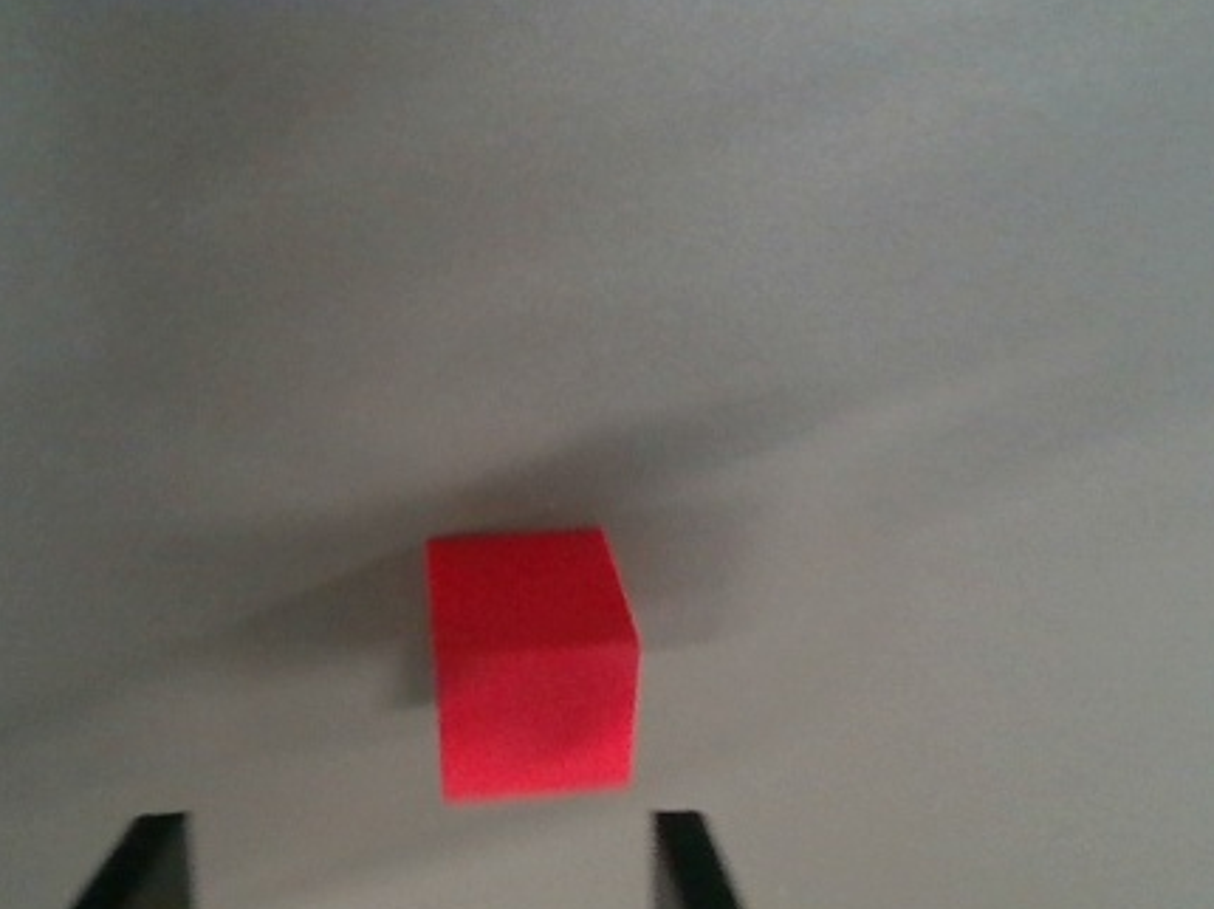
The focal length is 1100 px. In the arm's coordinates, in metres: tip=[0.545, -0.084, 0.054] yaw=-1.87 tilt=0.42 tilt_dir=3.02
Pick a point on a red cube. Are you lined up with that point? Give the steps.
Red cube: at (537, 650)
Spot straight below the gripper: (409, 596)
Error right in the picture ≈ 0.022 m
Error up in the picture ≈ 0.015 m, ignoring height (the point only appears below the landing spot because of the viewpoint)
Picture right, in the arm's axes = (cos(yaw), sin(yaw)) = (cos(-1.87), sin(-1.87)) = (-0.295, -0.956)
Picture up, in the arm's axes = (-sin(yaw), cos(yaw)) = (0.956, -0.295)
Move = error right × picture right + error up × picture up = 0.022 × (-0.295, -0.956) + 0.015 × (0.956, -0.295) = (0.008, -0.025) m
New position = tip + move = (0.545, -0.084) + (0.008, -0.025) = (0.553, -0.109) m
Length of the move = √(0.008² + (-0.025)²) = 0.026 m
Lined up (within 0.02 m)? 0.026 ≥ 0.02, so no
